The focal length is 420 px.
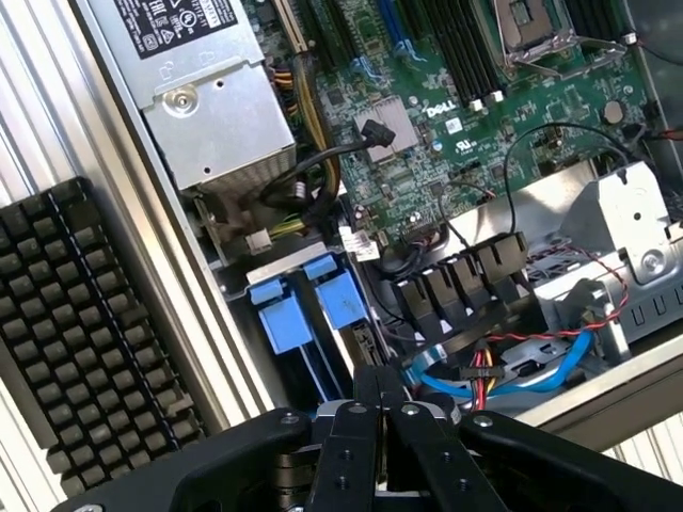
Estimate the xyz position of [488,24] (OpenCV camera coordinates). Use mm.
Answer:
(131, -210, 369)

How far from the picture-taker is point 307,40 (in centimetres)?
34.5

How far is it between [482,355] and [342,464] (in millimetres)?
148

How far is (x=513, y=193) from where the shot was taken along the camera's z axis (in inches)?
15.40

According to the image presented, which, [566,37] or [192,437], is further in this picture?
[566,37]

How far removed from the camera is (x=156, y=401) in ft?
1.137

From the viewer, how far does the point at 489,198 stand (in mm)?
364

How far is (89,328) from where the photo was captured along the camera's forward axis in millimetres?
337

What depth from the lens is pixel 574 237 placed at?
0.346m

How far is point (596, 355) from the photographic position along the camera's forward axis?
0.254 m

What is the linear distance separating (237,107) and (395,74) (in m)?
0.204

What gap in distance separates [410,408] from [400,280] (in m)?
0.216

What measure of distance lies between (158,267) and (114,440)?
14.7 centimetres

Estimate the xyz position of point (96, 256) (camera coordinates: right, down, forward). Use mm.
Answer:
(-193, -3, 329)

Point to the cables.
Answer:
(567, 357)

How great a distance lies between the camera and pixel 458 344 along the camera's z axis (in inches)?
8.16

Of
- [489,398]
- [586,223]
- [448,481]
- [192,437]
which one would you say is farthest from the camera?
[192,437]

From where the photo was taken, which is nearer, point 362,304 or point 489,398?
point 362,304
